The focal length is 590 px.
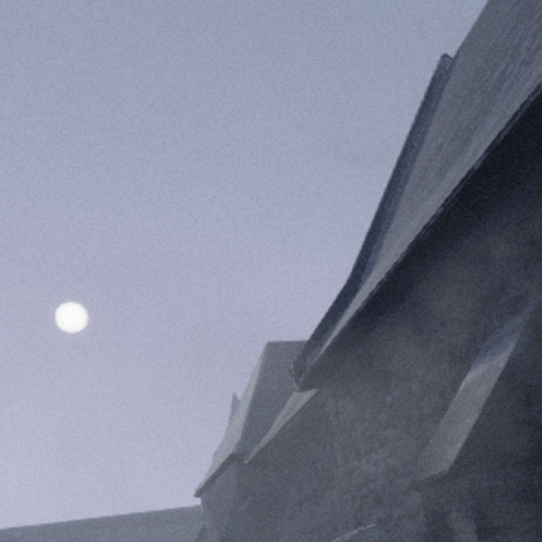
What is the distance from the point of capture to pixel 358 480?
7.39 meters

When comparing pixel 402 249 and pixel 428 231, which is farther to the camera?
pixel 402 249

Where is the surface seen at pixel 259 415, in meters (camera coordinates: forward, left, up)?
(17.45, 0.33, -4.46)

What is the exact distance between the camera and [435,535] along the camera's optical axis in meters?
3.81

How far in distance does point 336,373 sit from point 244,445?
28.4 feet

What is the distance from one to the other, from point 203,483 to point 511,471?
17266 mm

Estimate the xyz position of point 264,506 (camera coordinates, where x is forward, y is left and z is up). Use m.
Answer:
(15.22, 0.16, -6.43)

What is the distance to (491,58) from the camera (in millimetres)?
8169

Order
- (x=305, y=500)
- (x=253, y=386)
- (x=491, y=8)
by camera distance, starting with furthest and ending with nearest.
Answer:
(x=253, y=386), (x=305, y=500), (x=491, y=8)

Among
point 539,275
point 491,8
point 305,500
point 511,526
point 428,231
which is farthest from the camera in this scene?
point 305,500

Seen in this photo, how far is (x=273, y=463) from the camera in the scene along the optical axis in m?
13.6

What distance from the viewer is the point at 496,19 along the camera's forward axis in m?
9.35

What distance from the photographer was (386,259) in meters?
7.55

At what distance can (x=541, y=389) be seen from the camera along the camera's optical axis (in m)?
3.97

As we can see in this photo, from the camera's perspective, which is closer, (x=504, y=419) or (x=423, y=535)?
(x=504, y=419)

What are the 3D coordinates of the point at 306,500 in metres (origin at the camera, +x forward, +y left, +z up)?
(11.28, -0.74, -4.67)

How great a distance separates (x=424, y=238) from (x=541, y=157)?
1133mm

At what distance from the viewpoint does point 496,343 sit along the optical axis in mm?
4536

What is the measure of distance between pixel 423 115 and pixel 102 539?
2906cm

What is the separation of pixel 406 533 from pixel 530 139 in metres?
4.28

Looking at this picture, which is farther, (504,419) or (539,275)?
(539,275)

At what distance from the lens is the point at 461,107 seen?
849cm

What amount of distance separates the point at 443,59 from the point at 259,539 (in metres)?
12.1
